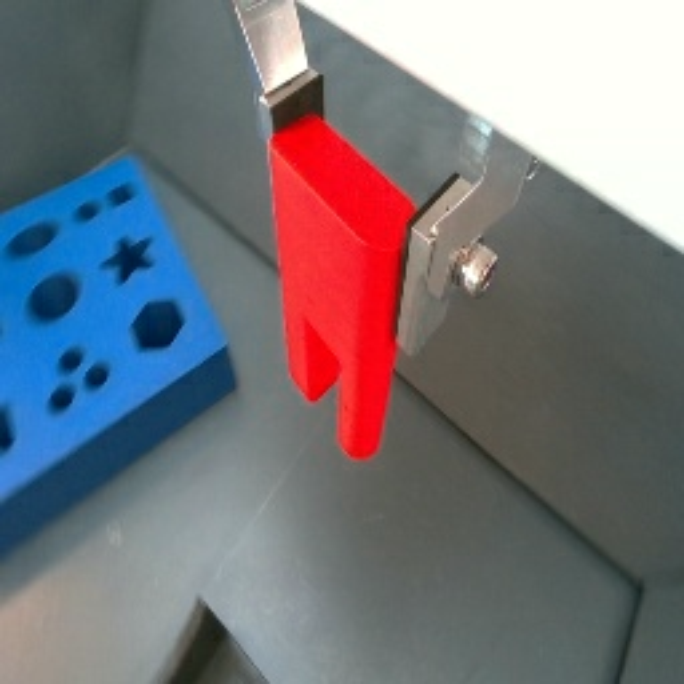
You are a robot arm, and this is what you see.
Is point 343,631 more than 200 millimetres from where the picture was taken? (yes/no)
Yes

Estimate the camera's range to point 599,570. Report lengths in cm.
31.4 centimetres

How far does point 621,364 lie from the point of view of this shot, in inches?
11.7 inches

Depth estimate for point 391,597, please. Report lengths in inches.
11.9 inches

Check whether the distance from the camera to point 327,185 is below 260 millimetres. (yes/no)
Yes

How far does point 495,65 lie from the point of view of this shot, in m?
0.071 metres

